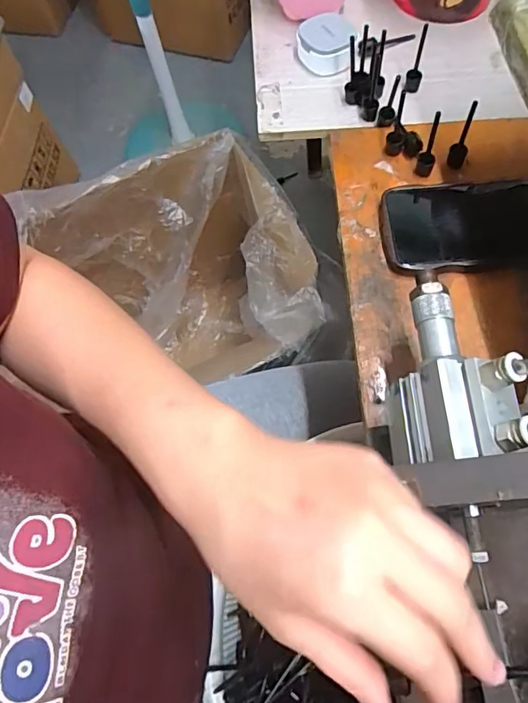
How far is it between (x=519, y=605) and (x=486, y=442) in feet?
0.30

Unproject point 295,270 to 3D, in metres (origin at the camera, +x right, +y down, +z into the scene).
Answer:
(0.049, -0.122, 0.723)

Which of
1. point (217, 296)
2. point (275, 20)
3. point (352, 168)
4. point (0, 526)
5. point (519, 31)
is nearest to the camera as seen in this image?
point (0, 526)

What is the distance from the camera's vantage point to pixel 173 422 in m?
0.23

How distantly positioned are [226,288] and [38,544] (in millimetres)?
872

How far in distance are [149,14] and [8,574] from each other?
1110 mm

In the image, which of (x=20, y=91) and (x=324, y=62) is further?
(x=20, y=91)

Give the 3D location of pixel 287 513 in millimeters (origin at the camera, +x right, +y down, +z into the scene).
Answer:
(10, 59, 189)

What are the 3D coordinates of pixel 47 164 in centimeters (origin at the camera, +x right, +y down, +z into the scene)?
(-50.0, -44.3, 118.6)

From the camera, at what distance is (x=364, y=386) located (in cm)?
34.8

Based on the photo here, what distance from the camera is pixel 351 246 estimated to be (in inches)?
15.31

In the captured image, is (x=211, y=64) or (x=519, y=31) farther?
(x=211, y=64)

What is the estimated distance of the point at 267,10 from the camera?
497 millimetres

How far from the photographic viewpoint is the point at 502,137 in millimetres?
411

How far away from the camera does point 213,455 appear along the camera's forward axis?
21.4cm

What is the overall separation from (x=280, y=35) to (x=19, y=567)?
0.50 meters

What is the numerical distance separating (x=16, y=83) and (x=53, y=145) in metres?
0.15

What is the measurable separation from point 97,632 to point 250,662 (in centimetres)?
24.6

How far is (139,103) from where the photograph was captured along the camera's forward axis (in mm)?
1411

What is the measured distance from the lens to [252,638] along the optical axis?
46.7 centimetres

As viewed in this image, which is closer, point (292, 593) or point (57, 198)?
point (292, 593)

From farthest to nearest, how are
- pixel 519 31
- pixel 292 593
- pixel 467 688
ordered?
1. pixel 519 31
2. pixel 467 688
3. pixel 292 593

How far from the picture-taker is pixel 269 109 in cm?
44.8
